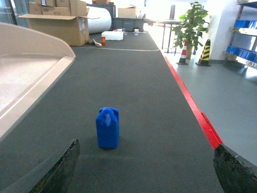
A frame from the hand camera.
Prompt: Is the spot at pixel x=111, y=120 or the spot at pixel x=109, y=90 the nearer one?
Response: The spot at pixel x=111, y=120

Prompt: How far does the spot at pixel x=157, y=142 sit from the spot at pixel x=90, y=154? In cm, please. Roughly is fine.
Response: 16 centimeters

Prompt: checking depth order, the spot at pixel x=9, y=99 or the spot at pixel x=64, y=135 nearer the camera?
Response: The spot at pixel x=9, y=99

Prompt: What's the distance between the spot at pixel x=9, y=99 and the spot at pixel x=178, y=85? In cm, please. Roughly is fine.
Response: 66 centimeters

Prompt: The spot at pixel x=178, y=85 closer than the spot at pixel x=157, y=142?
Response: No

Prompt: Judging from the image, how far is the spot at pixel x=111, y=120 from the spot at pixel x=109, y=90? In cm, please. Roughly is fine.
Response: 36 centimeters

